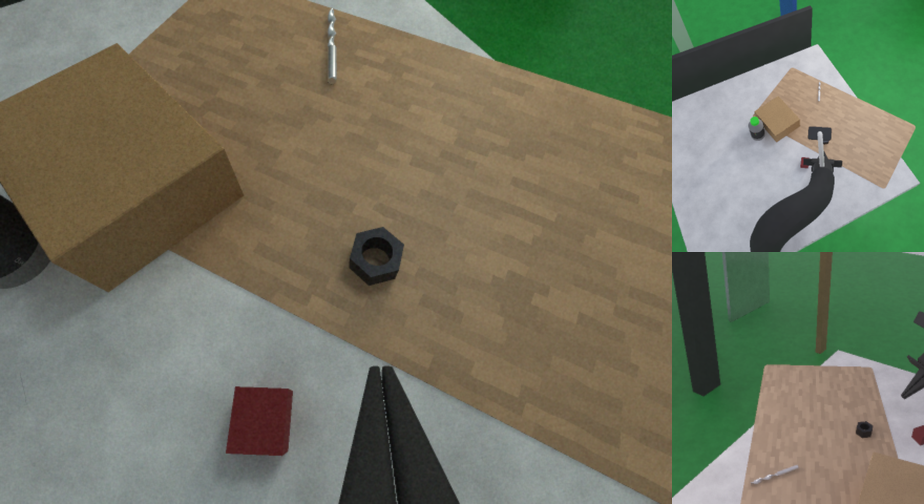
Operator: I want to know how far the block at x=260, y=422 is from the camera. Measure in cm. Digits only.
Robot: 18.4
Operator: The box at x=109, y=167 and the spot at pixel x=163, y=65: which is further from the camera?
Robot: spot at pixel x=163, y=65
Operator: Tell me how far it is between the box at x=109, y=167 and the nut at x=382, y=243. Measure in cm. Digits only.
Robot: 17.5
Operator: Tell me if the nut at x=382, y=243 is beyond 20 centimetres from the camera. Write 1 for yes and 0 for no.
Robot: 1
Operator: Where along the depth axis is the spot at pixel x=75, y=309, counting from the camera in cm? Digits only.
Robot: 23.3
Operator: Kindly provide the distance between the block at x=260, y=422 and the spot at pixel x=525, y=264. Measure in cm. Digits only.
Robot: 19.6
